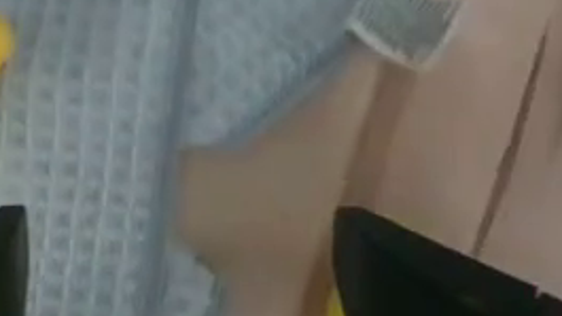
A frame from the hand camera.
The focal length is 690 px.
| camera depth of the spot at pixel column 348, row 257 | 10.7cm. |
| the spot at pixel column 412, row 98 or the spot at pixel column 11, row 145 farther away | The spot at pixel column 412, row 98. |
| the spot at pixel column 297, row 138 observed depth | 20.7cm. |
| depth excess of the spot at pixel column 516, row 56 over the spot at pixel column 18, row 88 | 4.7cm. |
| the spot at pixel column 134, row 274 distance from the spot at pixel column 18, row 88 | 5.9cm. |
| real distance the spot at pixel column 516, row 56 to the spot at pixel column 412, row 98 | 3.5cm. |
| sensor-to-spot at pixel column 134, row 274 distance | 18.1cm. |
